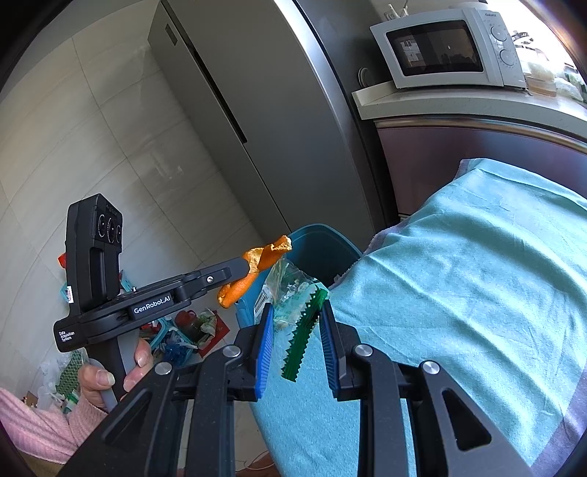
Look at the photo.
From where the picture was taken, point (179, 150) is about one hundred six centimetres away.
The camera's distance to point (270, 329) comes out to ten centimetres.
The distance of point (206, 305) from point (225, 402) is about one hundred fifty-one centimetres.
Of point (294, 440) and point (206, 305), the one in front from the camera's view is point (294, 440).
